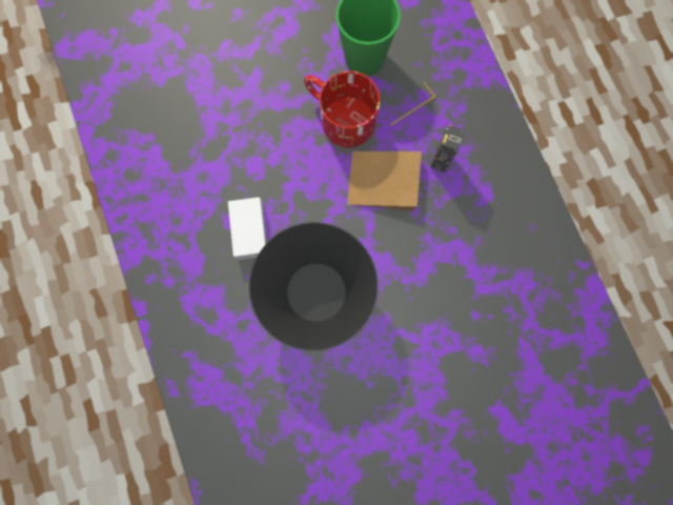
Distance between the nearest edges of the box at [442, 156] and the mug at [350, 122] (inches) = 3.9
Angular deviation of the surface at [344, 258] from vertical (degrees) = 26
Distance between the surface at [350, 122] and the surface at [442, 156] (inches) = 6.1
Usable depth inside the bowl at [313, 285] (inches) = 3.4
